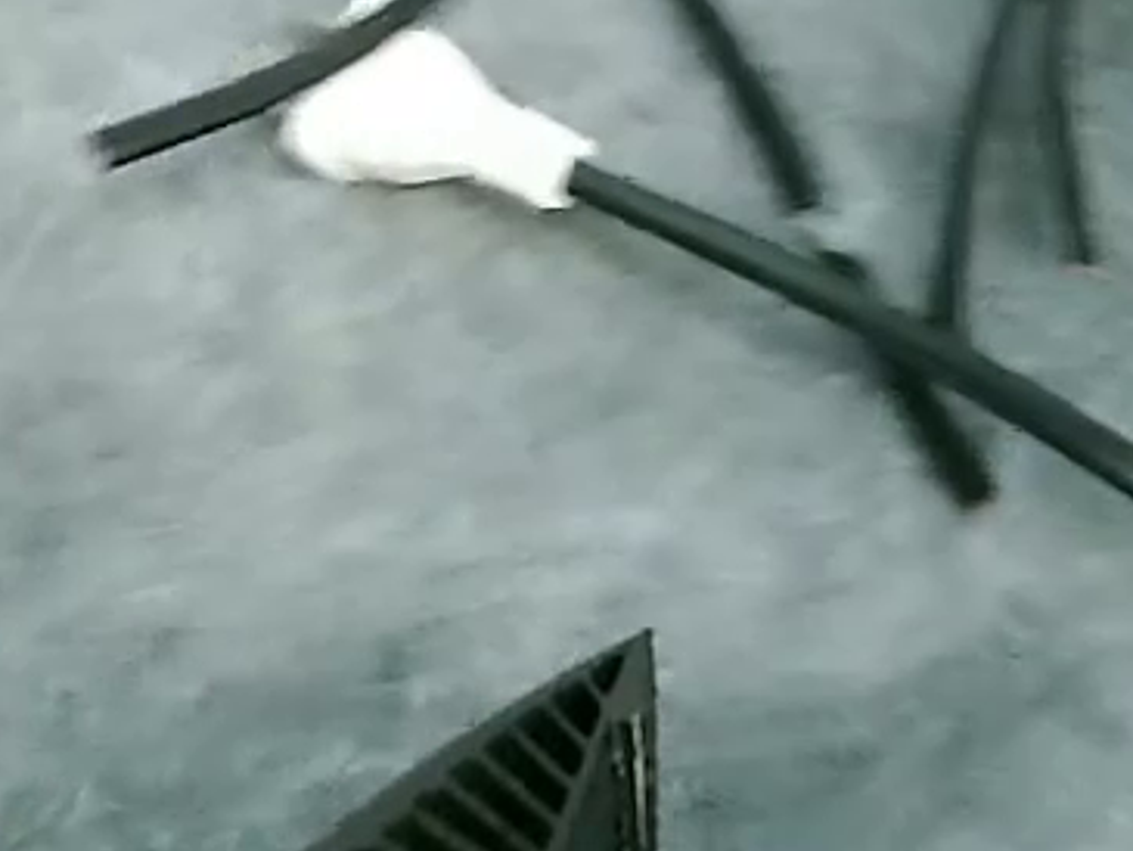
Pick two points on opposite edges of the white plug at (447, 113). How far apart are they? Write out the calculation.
Physical size ≈ 3.6 cm
Endpoints: (306, 96), (568, 129)
Apparent size = √((568 - 306)² + (129 - 96)²) = 264 px
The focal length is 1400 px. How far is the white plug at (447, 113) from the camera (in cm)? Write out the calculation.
Depth = focal length · physical size / apparent size = 1400 · 3.6 / 264 = 19.1 cm
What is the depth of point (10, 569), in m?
0.193
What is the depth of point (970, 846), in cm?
16.1
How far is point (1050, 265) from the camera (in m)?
0.172
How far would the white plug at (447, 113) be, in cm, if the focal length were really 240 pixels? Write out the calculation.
Depth = focal length · physical size / apparent size = 240 · 3.6 / 264 = 3.3 cm
